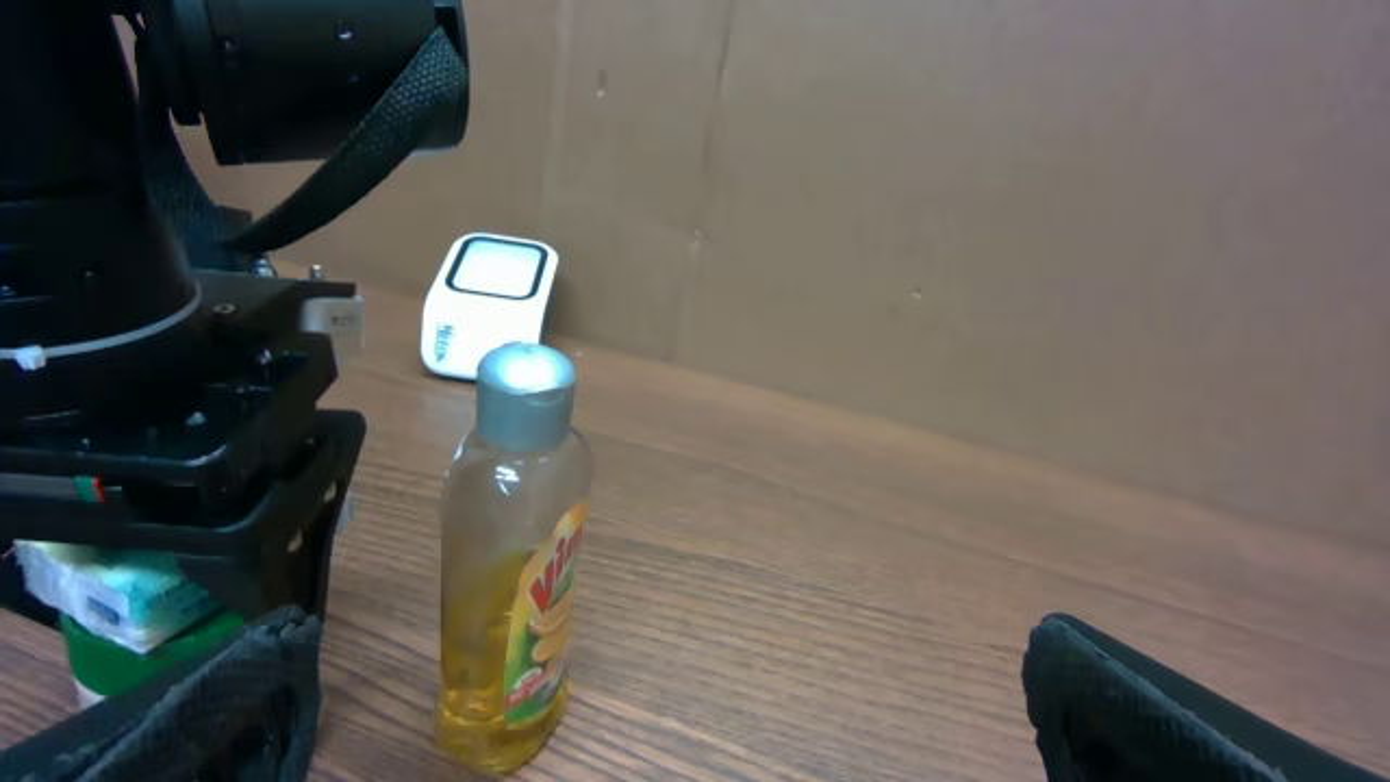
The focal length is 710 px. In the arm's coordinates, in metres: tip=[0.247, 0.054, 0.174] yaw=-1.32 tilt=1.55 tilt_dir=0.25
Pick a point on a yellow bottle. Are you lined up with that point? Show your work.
Yellow bottle: at (517, 576)
Spot straight below the gripper: below the image
Gap right in the image: about -0.041 m
Gap up in the image: about 0.109 m
Image right, in the arm's axes = (cos(yaw), sin(yaw)) = (cos(-1.32), sin(-1.32)) = (0.248, -0.969)
Image up, in the arm's axes = (-sin(yaw), cos(yaw)) = (0.969, 0.248)
Move = gap right * image right + gap up * image up = -0.041 * (0.248, -0.969) + 0.109 * (0.969, 0.248) = (0.095, 0.067) m
Goal = tip + move = (0.247, 0.054) + (0.095, 0.067) = (0.342, 0.121) m
Length of the move = sqrt(0.095^2 + 0.067^2) = 0.116 m
Lined up (within 0.02 m)? 0.116 >= 0.02, so no
